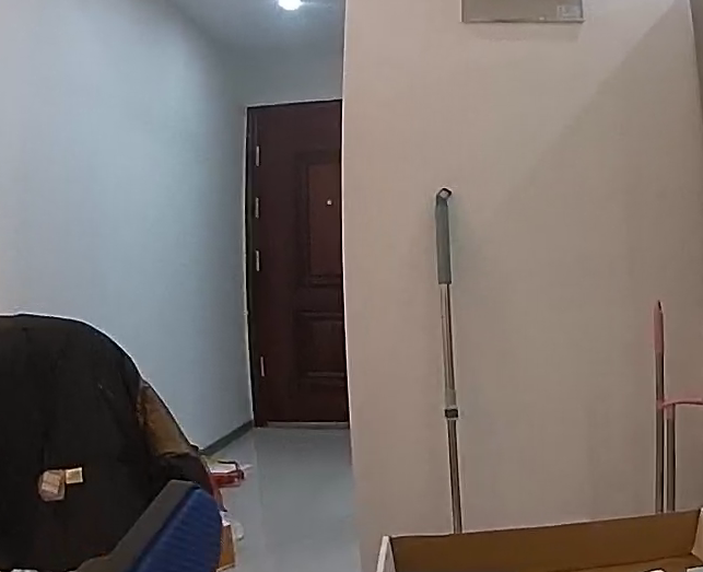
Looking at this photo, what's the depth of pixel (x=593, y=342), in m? 1.604 m
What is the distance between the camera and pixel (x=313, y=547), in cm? 242.0 cm
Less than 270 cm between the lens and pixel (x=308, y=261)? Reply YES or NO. NO
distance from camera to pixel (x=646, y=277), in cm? 157.9 cm
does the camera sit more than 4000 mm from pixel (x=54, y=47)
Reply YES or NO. NO
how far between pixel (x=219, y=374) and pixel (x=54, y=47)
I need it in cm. 225.8 cm
